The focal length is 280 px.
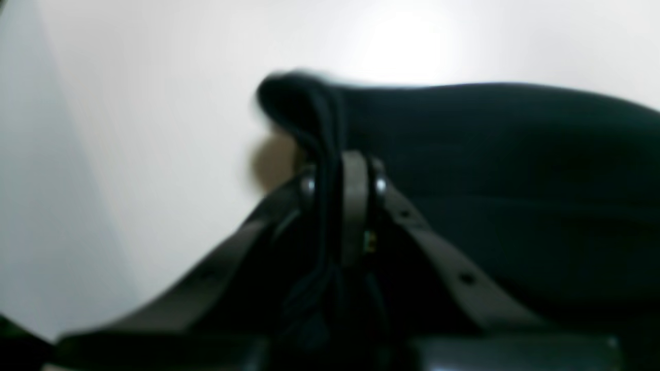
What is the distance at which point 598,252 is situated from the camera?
0.14 metres

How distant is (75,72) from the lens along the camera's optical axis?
155 millimetres

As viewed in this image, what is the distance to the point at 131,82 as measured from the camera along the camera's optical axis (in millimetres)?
154

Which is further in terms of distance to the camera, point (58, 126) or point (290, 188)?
point (58, 126)

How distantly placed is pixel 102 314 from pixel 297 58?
6.76 inches

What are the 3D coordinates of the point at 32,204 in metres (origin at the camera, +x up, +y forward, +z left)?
(-0.009, 0.152, 0.168)

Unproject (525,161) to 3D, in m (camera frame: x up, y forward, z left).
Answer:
(0.014, 0.145, -0.099)

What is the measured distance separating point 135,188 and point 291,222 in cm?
11.4

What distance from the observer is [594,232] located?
0.14m

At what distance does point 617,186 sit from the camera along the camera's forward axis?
0.14 m

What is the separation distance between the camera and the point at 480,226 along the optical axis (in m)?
0.15

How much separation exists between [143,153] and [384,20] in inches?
5.89

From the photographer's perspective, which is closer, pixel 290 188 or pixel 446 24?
pixel 290 188

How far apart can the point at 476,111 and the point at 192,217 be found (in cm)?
15.9

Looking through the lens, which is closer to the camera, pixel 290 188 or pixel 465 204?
pixel 290 188

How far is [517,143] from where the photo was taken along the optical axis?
0.473ft

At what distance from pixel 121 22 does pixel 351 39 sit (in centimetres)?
13.1

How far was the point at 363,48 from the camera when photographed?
0.15m

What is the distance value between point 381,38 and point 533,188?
0.374ft

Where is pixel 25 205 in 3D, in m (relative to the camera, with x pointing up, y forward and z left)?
(-0.009, 0.152, 0.173)

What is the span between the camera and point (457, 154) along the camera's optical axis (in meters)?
0.14
